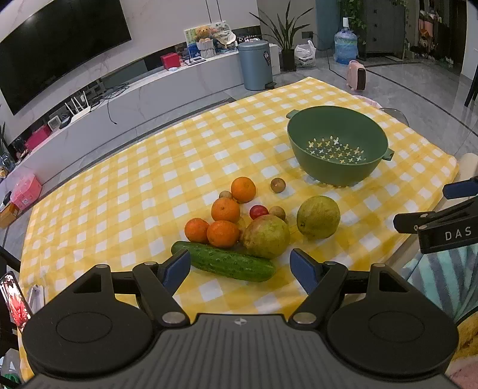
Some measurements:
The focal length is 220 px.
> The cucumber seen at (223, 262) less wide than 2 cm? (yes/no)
no
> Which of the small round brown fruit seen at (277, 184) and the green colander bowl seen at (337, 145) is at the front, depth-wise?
small round brown fruit
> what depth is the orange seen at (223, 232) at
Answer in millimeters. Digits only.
313
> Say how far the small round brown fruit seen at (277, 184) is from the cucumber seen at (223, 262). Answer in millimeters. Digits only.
170
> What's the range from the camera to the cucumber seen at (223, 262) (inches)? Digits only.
11.6
